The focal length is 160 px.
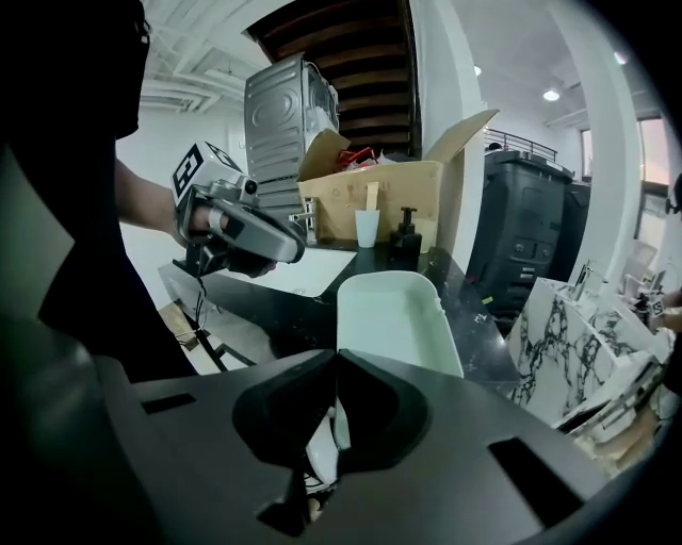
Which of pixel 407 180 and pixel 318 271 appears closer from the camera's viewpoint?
pixel 318 271

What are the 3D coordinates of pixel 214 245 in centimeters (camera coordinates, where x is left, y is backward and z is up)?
(15.8, -17.0, 3.2)

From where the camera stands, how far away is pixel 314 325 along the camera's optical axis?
214 mm

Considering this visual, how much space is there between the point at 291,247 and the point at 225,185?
0.115 meters

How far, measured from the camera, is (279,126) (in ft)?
2.354

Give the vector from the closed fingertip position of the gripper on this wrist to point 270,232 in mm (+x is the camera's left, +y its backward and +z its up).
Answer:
(59, -34, 89)

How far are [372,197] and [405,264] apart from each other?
0.247 m

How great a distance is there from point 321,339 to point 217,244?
0.585 ft

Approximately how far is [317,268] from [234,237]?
0.889 ft

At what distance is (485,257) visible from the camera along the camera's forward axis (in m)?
0.714

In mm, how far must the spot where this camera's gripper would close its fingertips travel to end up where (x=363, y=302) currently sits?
44

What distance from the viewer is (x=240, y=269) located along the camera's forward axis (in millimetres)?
200

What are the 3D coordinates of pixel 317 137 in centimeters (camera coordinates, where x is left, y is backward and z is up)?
(8.7, -48.6, 48.5)

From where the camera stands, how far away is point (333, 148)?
669mm

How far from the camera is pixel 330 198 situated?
1.877 ft

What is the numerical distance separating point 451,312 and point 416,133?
2.358m

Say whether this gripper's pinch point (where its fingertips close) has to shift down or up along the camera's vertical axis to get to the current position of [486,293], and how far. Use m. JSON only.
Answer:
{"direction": "down", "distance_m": 0.081}

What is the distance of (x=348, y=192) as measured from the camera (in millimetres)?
530

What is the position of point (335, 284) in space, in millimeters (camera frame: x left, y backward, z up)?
(11, -314, -27)

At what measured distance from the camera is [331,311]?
0.790ft

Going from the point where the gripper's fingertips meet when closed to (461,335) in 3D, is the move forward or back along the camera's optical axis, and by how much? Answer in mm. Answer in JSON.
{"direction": "forward", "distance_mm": 71}

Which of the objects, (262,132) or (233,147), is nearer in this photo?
(262,132)

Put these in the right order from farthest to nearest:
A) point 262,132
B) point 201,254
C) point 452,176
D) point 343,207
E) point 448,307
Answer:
point 262,132 > point 452,176 > point 343,207 > point 448,307 > point 201,254

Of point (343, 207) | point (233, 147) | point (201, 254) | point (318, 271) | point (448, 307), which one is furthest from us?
point (233, 147)

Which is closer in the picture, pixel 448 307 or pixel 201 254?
pixel 201 254

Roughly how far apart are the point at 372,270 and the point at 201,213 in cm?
32.5

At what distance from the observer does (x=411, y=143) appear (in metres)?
1.629
